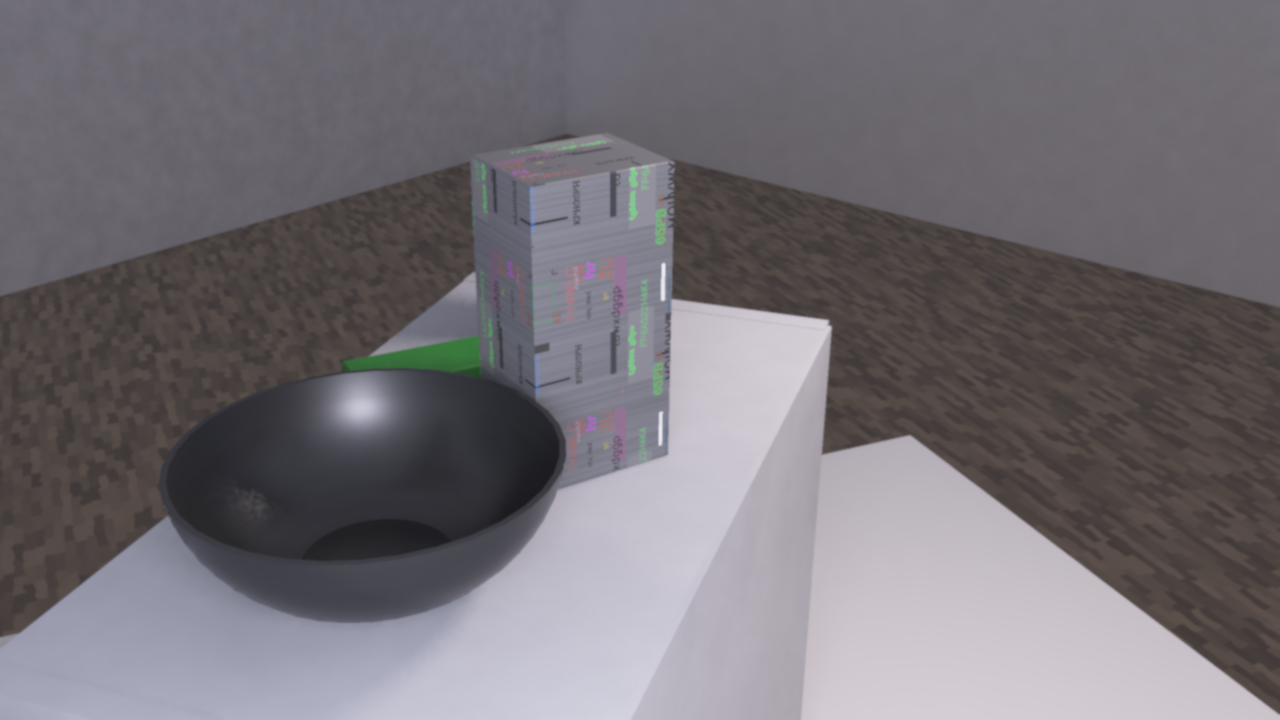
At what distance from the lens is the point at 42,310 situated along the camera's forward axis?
365.9cm

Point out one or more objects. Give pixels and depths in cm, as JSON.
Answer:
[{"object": "box", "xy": [579, 291], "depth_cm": 63.0}]

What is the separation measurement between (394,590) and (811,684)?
0.76m

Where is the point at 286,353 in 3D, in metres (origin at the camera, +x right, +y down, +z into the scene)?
(-0.930, -0.017, 3.412)

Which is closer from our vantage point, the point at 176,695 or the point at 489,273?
the point at 176,695

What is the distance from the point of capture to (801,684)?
38.50 inches

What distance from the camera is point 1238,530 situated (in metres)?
2.67

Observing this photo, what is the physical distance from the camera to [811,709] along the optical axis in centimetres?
117.0

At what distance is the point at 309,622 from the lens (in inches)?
22.26

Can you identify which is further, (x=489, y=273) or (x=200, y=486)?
(x=489, y=273)

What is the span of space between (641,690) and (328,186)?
13.873 feet

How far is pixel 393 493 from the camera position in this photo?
25.48 inches

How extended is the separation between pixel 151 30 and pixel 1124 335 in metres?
2.96

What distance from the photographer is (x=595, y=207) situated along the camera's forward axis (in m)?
0.62

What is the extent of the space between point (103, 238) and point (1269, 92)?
3.42 meters

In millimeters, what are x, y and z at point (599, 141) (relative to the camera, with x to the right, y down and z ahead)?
(-21, -112, 663)

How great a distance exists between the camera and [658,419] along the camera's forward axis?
0.69m

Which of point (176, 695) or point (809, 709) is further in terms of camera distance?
point (809, 709)
